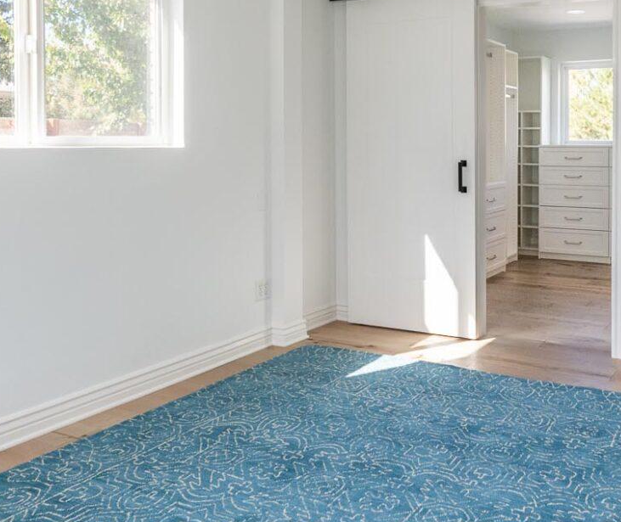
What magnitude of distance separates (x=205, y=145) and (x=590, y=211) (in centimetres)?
452

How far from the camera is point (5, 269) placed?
314 cm

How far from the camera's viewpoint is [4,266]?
3.13 m

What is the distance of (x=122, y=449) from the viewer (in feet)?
10.2

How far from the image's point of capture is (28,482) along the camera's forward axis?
2.86 m

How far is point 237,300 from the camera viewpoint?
429 centimetres

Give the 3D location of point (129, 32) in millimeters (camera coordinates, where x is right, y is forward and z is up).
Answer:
(-863, 3645, 1121)

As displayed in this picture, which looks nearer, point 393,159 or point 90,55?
point 90,55

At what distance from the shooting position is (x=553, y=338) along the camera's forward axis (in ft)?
14.5

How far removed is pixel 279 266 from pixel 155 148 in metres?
1.13

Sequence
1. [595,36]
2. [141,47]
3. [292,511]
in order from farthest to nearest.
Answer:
[595,36] > [141,47] > [292,511]

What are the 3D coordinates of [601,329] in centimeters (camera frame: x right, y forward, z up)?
(189, 455, -45)

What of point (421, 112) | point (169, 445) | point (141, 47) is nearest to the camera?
point (169, 445)

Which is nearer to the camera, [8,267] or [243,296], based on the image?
[8,267]

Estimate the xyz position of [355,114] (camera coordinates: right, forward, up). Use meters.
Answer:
(0.30, 4.75, 0.97)

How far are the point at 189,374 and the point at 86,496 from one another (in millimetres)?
1306

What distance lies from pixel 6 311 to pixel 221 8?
1.87m

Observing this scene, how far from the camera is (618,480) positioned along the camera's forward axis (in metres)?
2.51

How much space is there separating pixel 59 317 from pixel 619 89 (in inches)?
117

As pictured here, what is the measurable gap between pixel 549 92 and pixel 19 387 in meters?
6.10

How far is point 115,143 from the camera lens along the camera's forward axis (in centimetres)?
359

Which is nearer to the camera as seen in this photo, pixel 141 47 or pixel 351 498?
pixel 351 498

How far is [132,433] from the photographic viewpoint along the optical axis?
128 inches
